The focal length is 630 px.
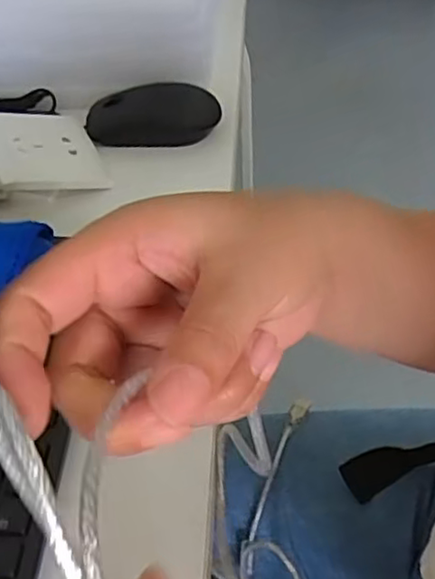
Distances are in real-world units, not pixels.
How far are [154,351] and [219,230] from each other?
0.047 meters

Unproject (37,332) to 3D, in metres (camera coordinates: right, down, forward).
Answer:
(-0.052, 0.012, 0.185)

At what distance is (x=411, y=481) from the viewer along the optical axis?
0.501m

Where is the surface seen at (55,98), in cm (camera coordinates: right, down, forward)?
(-14.1, -16.8, 54.9)

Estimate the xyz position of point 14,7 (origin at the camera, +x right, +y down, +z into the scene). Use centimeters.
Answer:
(-16.2, -22.6, 50.1)

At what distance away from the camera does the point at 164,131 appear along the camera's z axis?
0.512 meters

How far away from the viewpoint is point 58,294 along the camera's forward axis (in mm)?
191

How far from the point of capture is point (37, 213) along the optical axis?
1.564 ft

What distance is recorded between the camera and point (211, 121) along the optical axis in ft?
1.686

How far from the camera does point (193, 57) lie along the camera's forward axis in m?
0.509

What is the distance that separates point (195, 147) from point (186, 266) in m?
0.330

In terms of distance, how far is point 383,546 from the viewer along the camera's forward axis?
0.487 m

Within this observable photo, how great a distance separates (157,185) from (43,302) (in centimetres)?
32.9

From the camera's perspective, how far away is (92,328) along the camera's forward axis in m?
0.204

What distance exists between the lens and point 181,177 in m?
0.509

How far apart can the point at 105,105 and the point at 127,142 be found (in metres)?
0.037

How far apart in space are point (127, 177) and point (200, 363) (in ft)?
1.131

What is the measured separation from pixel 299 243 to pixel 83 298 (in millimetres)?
78
